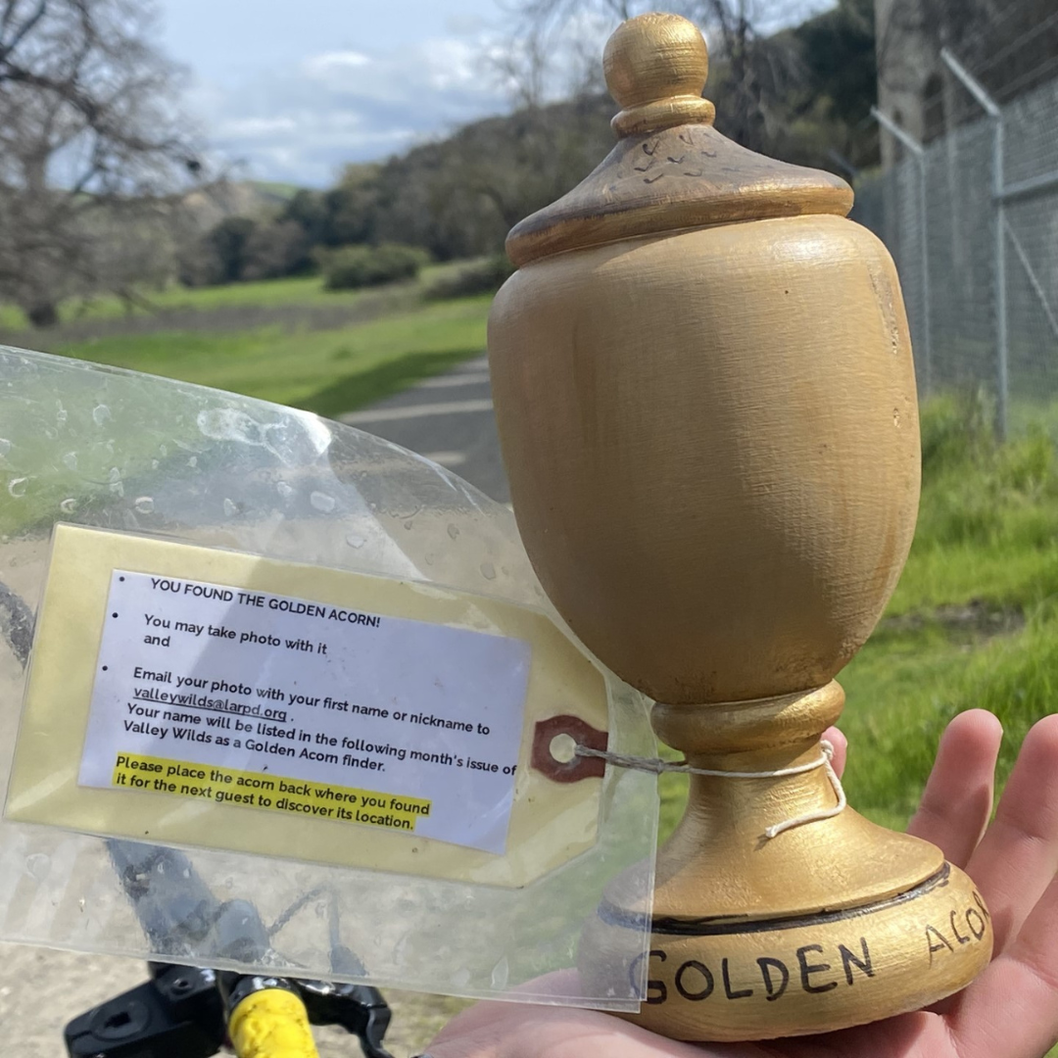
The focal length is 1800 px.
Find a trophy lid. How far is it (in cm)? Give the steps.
Pixel: (669, 157)
Edge pixels: (510, 233), (841, 179)
Size in pixels = √((841 − 510)² + (233 − 179)²) = 335 px
Actual size ≈ 7.0 cm
Distance = focal length × actual size / size in pixels = 1800 × 7.0 / 335 = 37.6 cm
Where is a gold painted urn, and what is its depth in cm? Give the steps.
Pixel: (726, 548)
Edge pixels: (645, 15), (807, 1030)
Size in pixels = √((807 − 645)² + (1030 − 15)²) = 1028 px
Actual size ≈ 21.4 cm
Distance = focal length × actual size / size in pixels = 1800 × 21.4 / 1028 = 37.5 cm
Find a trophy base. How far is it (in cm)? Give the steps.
Pixel: (803, 964)
Edge pixels: (584, 974), (990, 941)
Size in pixels = √((990 − 584)² + (974 − 941)²) = 407 px
Actual size ≈ 8.5 cm
Distance = focal length × actual size / size in pixels = 1800 × 8.5 / 407 = 37.6 cm
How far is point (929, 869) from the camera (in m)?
0.39
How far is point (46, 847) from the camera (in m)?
0.38
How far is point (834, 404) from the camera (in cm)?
36.7
